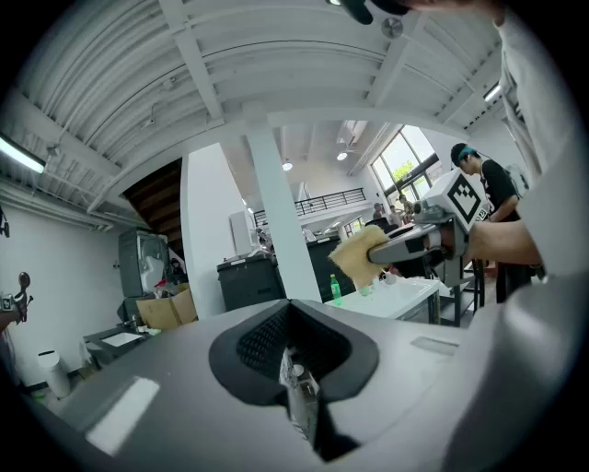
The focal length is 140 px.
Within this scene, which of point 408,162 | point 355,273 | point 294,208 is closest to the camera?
point 355,273

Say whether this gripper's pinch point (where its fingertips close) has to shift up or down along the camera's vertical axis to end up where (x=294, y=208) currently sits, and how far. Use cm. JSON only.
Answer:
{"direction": "up", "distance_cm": 23.0}

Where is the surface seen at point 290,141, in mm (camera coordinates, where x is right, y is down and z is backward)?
(-54, -3631, -4870)

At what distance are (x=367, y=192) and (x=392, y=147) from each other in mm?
2550

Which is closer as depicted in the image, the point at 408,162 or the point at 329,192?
the point at 408,162

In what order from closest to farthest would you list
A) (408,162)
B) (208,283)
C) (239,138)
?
(208,283) < (239,138) < (408,162)

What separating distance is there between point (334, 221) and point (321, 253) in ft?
20.444

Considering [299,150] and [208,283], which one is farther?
[299,150]

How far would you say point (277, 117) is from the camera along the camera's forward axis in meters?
1.264

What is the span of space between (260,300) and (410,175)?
7.032m

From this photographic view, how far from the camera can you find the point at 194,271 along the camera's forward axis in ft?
3.578

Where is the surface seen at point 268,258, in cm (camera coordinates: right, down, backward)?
(-21.9, 23.0, -126.9)

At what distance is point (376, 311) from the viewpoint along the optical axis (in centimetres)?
68.2

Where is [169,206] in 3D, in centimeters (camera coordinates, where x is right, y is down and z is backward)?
(-210.8, -46.7, -192.7)

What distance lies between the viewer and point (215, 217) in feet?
6.051

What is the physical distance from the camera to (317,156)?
19.657 feet

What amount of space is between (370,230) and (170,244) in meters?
3.476

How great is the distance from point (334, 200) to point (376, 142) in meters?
3.449

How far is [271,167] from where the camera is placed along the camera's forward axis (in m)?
1.022

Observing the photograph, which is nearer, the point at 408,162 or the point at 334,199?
the point at 408,162

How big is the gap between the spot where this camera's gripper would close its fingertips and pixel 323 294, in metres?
1.270

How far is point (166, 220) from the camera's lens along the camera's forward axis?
2084mm

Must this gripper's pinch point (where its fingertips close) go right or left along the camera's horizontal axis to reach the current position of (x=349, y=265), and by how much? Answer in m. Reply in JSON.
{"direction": "right", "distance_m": 0.078}

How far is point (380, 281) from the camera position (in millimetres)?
1146

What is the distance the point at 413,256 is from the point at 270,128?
1.440 m

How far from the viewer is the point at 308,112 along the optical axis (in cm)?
126.7

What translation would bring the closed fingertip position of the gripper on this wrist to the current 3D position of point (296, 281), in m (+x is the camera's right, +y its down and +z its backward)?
(0.025, 0.258, -0.768)
